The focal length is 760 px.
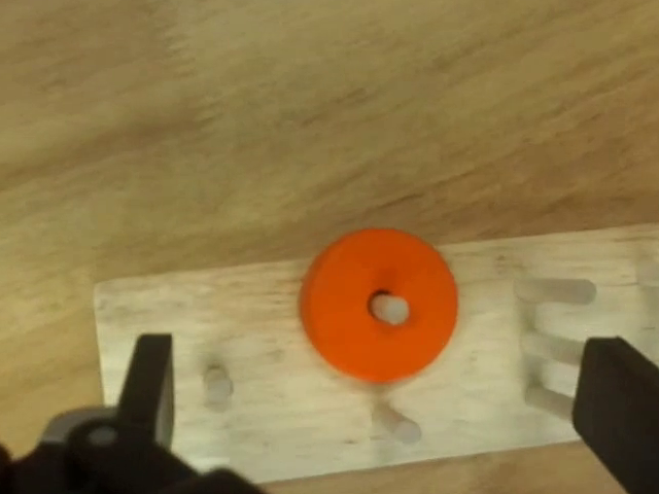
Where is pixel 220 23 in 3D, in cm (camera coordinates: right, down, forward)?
(-2.8, -5.8, 19.4)

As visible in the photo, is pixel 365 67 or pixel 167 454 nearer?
pixel 167 454

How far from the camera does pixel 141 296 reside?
7.33 inches

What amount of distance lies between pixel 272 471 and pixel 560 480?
0.081 meters

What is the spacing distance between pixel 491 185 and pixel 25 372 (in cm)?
13.2

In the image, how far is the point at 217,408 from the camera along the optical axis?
0.189 metres

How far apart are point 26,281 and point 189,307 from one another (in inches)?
1.63

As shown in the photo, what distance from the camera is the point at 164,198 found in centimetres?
19.0

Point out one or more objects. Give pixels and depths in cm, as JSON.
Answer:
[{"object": "platform", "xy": [280, 430], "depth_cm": 19.3}]

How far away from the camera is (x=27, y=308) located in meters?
0.181

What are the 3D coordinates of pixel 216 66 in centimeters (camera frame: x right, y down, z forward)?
(-2.9, -4.6, 19.4)

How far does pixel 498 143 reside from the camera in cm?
21.2

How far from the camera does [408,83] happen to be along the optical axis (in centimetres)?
20.6

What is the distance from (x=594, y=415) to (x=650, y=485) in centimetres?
2.2

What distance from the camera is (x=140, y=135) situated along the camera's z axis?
189mm

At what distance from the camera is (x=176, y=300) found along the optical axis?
188 millimetres

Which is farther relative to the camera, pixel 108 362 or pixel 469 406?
pixel 469 406
